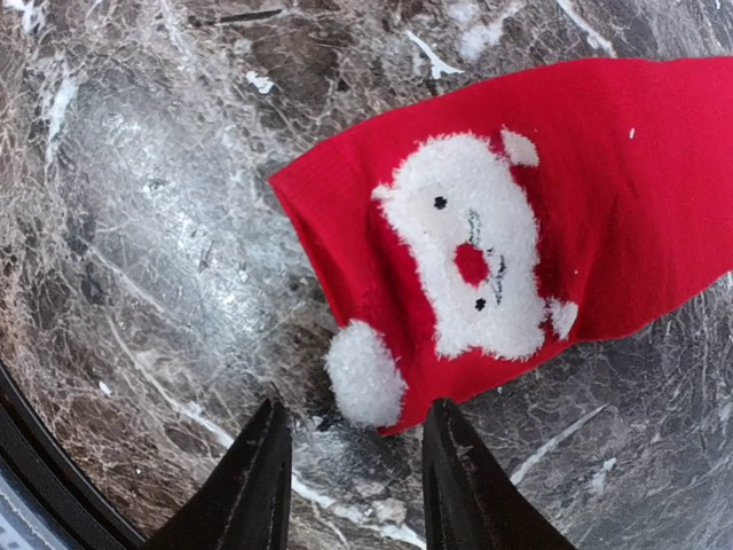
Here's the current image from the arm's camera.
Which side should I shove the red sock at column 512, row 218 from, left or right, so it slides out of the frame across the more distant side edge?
Right.
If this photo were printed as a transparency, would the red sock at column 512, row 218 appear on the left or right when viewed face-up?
Right.
